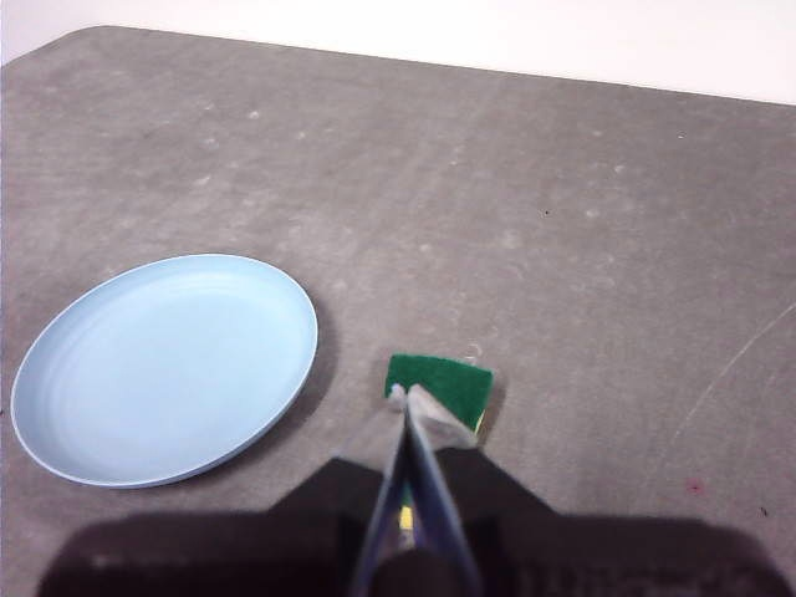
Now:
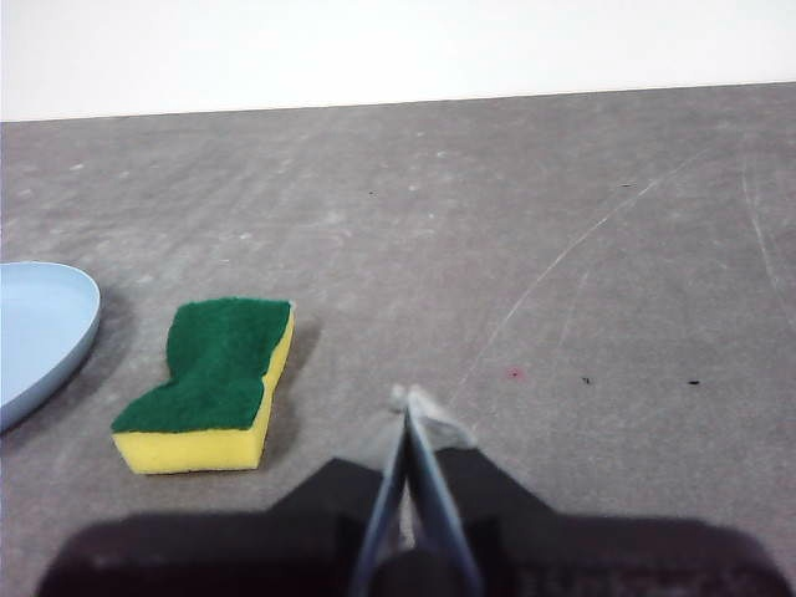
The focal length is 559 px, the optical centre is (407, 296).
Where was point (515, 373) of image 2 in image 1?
[696, 487]
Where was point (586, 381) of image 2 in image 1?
[764, 513]
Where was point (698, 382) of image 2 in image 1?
out of view
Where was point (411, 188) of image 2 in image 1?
[589, 214]
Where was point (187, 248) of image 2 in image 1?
[372, 251]
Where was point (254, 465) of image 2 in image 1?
hidden
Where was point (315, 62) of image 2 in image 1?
[493, 24]
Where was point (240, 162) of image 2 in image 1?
[412, 140]
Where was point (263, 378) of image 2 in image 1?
hidden
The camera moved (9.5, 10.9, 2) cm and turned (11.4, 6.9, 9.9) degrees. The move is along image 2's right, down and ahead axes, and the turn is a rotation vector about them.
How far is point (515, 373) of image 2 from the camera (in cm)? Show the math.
In image 1: (696, 487)
Lens distortion: small
With the camera's turn undone = (696, 487) rotated by (-11.4, -6.9, -9.9) degrees = (673, 555)
Disparity in y = 555 - 373 = 182 px
Pixels from centre = 555 - 296 = 259 px
Depth = (focal length · move down - pixels from centre · move ahead) / disparity = (559 · 10.9 - 259 · 2) / 182 = (6093.1 - 518) / 182 = 5575.1 / 182 = 30.6 cm
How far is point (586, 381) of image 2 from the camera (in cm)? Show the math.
In image 1: (764, 513)
Lens distortion: small
With the camera's turn undone = (764, 513) rotated by (-11.4, -6.9, -9.9) degrees = (743, 568)
Disparity in y = 568 - 381 = 187 px
Pixels from centre = 568 - 296 = 272 px
Depth = (focal length · move down - pixels from centre · move ahead) / disparity = (559 · 10.9 - 272 · 2) / 187 = (6093.1 - 544) / 187 = 5549.1 / 187 = 29.7 cm
